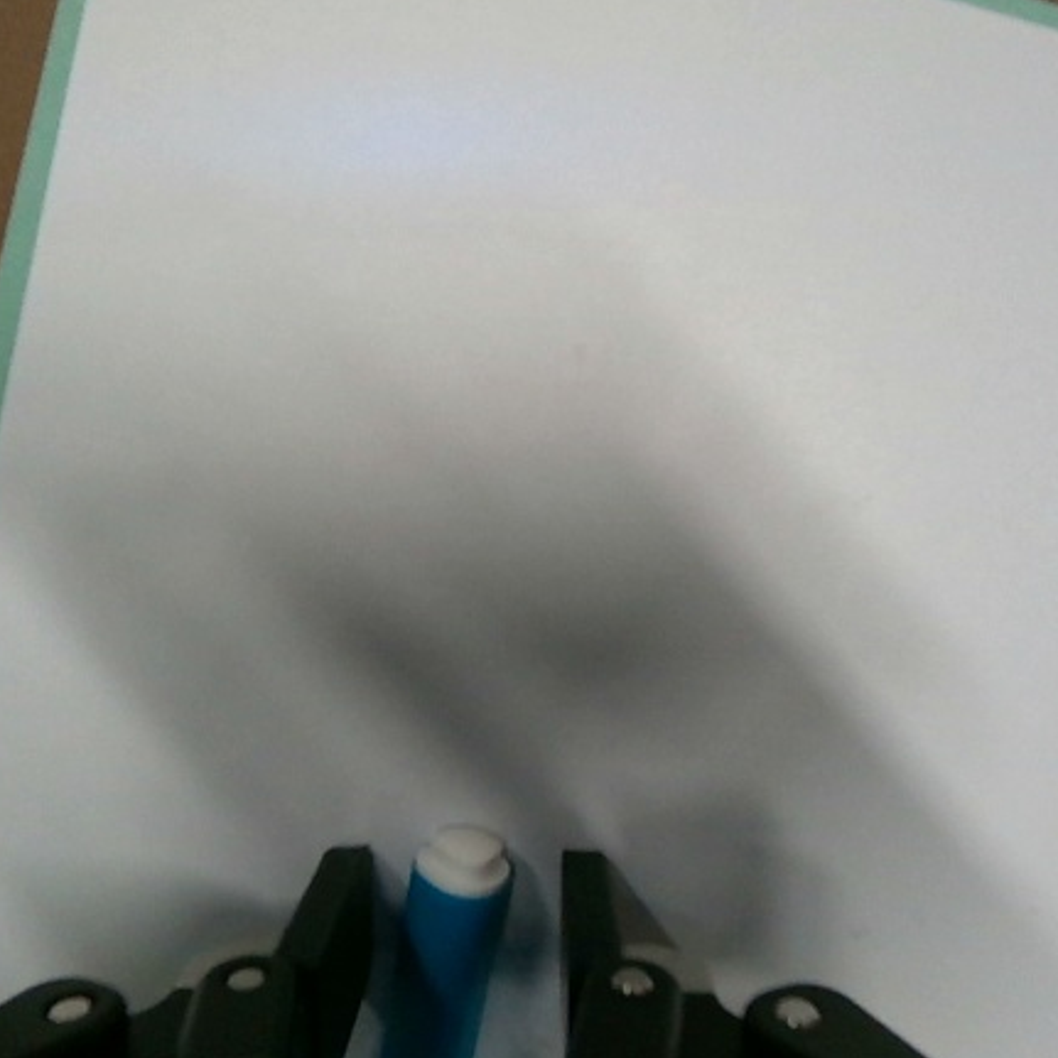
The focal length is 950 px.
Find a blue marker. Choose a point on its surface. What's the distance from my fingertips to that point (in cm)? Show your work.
Where the fingertips would meet: pixel (471, 912), depth ≈ 16.4 cm
Blue marker: pixel (443, 1005), depth ≈ 15.1 cm
Ahead = object depth − fingertip depth = 15.1 − 16.4 = -1.3 cm
Right of the fingertips ≈ -0.4 cm
Down from the fingertips ≈ 1.0 cm
Total distance = √(ahead² + right² + down²) = √((-1.3)² + (-0.4)² + 1.0²) = 1.7 cm
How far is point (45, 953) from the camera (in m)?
0.163
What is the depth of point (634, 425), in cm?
14.8
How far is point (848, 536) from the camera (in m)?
0.149
